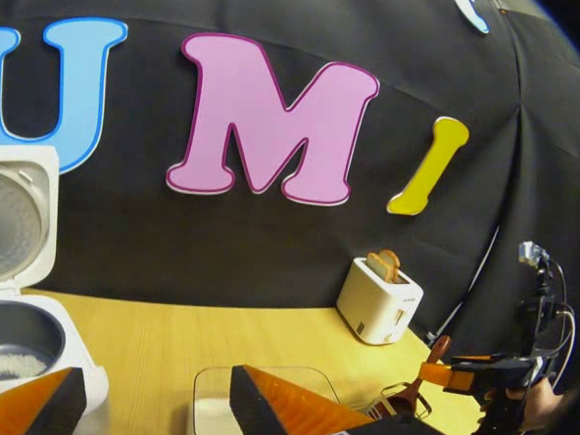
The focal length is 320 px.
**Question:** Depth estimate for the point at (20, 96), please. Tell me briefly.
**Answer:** The camera is 310 millimetres from the point at (20, 96).

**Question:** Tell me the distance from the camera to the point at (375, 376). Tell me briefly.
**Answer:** It's 595 millimetres away.

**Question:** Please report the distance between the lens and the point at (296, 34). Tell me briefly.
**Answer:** 443 millimetres.

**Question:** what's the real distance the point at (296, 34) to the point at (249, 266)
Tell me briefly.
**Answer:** approx 510 millimetres

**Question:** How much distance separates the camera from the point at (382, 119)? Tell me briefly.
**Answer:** The point at (382, 119) sits about 572 millimetres away.

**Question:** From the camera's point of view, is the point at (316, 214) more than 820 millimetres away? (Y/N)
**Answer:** N.

